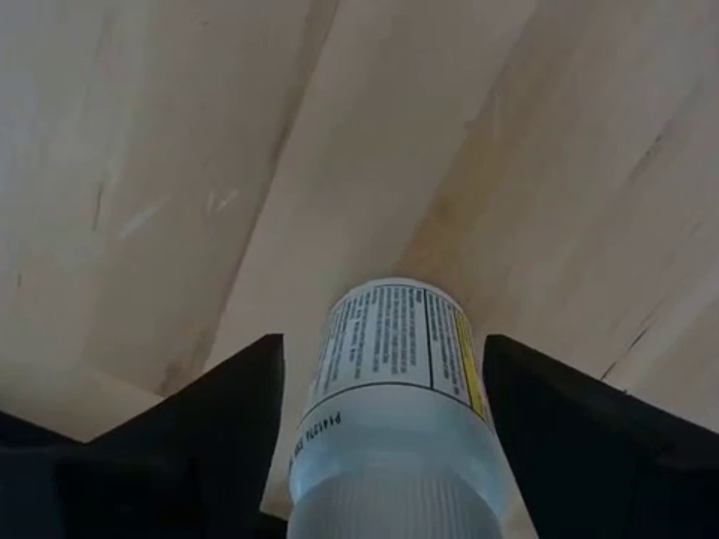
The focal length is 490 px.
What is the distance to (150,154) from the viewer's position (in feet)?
0.50

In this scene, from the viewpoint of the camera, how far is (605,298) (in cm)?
15.9

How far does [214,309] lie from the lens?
175mm

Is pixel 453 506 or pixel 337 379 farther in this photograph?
pixel 337 379

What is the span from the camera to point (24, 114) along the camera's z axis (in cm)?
15.2

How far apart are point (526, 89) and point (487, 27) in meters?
0.02

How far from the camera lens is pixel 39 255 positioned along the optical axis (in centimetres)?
17.5

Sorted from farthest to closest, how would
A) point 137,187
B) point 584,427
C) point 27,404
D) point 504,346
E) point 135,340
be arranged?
point 27,404, point 135,340, point 137,187, point 504,346, point 584,427

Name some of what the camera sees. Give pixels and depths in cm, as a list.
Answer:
- white labelled bottle [391, 381]: 10.9 cm

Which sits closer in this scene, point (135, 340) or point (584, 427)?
point (584, 427)

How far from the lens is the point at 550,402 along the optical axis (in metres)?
0.08

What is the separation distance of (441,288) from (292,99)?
7.6 centimetres

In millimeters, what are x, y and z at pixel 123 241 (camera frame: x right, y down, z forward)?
(-82, -10, 167)

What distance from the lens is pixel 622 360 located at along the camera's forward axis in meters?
0.17

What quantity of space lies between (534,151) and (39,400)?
0.722 ft

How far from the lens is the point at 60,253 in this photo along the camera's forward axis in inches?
6.80

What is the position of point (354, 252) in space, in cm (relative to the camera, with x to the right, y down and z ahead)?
(-0.2, -0.6, 16.4)

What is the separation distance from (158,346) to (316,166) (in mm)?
94
